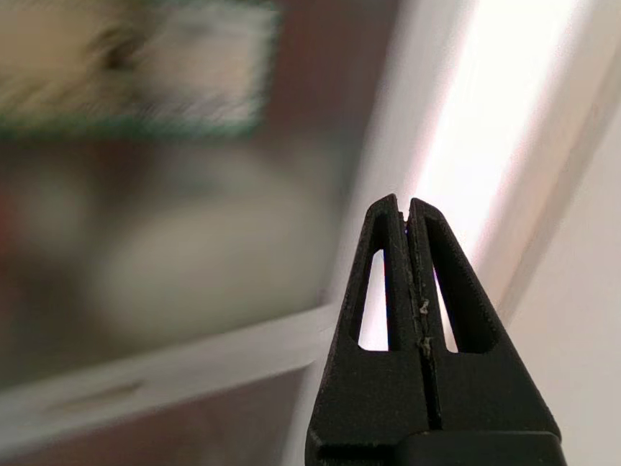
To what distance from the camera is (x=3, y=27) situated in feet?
0.977

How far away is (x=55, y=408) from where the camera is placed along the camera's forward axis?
48.0cm

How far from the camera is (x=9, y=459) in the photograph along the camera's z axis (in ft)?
1.586

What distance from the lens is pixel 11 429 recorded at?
1.539ft

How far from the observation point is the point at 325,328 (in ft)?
2.048

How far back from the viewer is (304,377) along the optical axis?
25.80 inches

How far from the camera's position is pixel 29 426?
0.475 m
